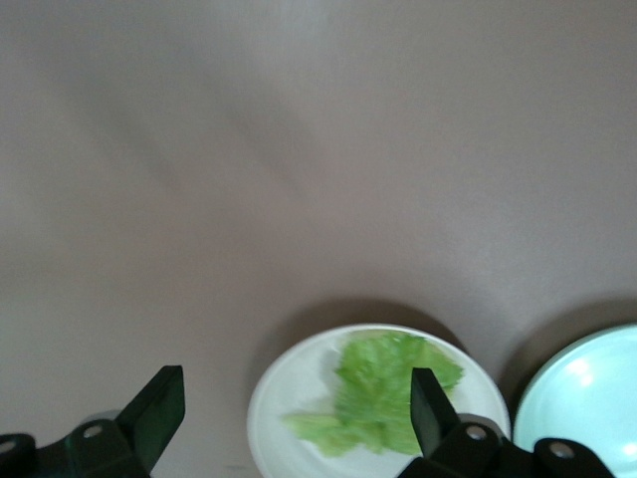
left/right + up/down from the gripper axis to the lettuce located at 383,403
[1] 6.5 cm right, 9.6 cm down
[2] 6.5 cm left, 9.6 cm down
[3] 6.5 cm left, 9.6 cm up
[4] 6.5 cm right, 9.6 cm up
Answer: 1
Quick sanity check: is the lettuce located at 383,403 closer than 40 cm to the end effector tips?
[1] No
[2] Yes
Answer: 2
